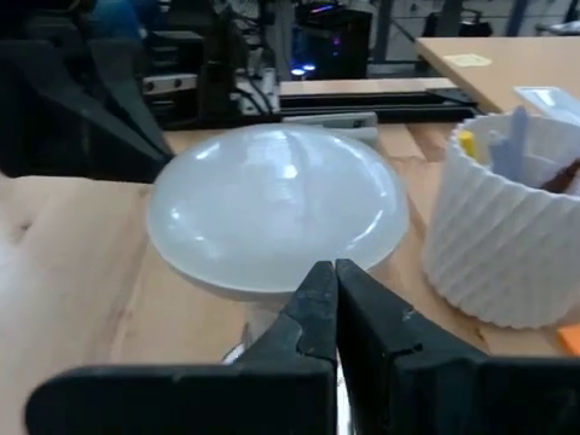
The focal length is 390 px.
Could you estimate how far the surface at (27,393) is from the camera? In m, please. 0.26
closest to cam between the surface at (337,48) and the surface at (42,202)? surface at (42,202)
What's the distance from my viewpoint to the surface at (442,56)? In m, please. 0.84
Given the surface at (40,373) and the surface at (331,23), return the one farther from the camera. surface at (331,23)
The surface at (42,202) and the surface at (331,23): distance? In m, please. 2.13
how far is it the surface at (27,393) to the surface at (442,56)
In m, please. 0.91
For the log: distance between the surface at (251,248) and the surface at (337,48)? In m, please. 2.34
